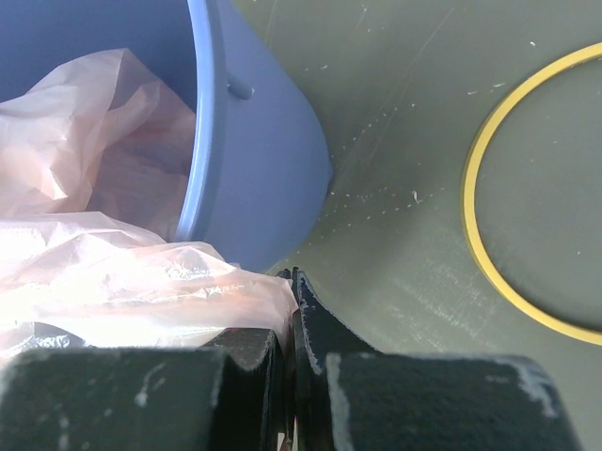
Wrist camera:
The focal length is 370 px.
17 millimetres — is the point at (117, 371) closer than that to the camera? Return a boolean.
False
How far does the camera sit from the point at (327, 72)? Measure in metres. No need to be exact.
Roughly 0.38 metres.
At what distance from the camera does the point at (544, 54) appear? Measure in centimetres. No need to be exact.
Roughly 32 centimetres.
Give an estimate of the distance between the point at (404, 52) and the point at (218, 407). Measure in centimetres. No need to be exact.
Roughly 38 centimetres.
